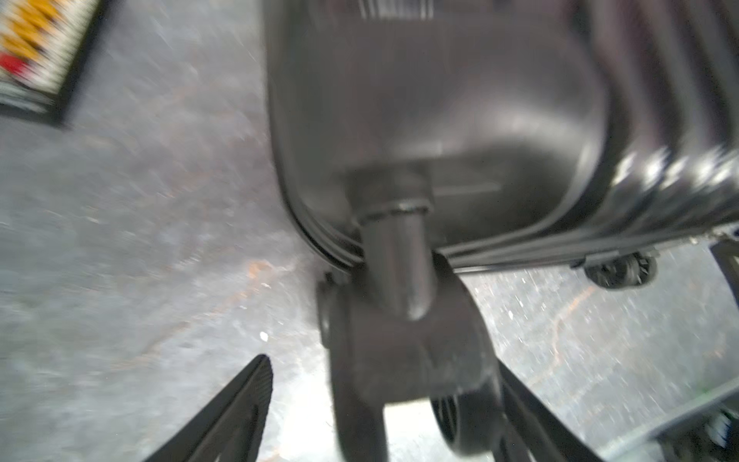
> Could you tell me how far to the left or right the wheel caster at <622, 266> is from the fingers? [cm]
Right by 28.7 centimetres.
> Camera distance of the wheel caster at <622, 266>? [cm]
29.5 centimetres.
